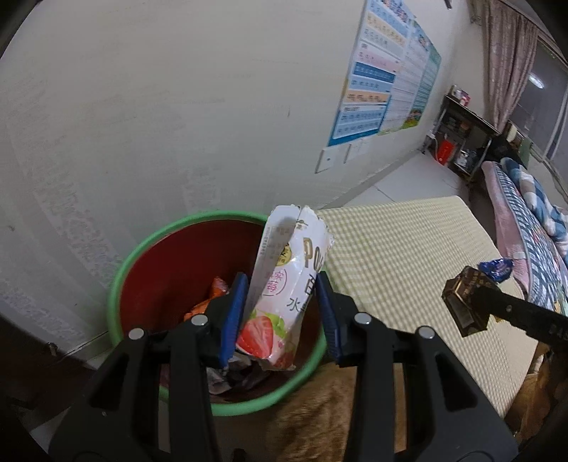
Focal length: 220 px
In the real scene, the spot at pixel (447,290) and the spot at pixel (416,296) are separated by 0.155 metres, point to point.
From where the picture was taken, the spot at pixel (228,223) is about 0.294 metres away.
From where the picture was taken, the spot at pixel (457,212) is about 0.448 metres away.
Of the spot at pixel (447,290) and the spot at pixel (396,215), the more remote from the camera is the spot at pixel (396,215).
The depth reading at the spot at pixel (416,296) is 0.268 metres.
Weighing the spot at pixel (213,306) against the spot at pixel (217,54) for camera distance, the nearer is the spot at pixel (213,306).
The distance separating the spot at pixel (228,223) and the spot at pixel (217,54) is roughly 0.267 metres.
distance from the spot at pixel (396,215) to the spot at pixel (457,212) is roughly 0.259 metres
